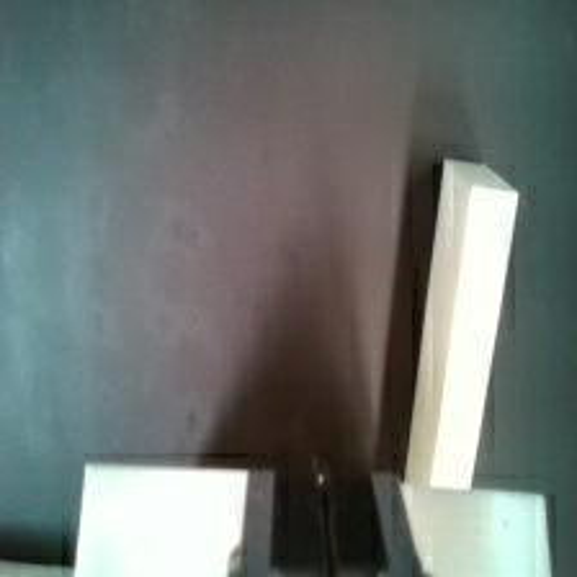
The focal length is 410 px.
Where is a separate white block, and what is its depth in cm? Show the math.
Position in the image: (477, 209)
Opposite edges: (426, 321), (495, 330)
Size in pixels = sqrt((495 - 426)^2 + (330 - 321)^2) = 70 px
Real size ≈ 3.2 cm
Distance = focal length * real size / size in pixels = 410 * 3.2 / 70 = 18.7 cm
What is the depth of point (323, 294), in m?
0.208
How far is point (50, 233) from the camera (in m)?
0.196
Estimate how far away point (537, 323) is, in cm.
21.6
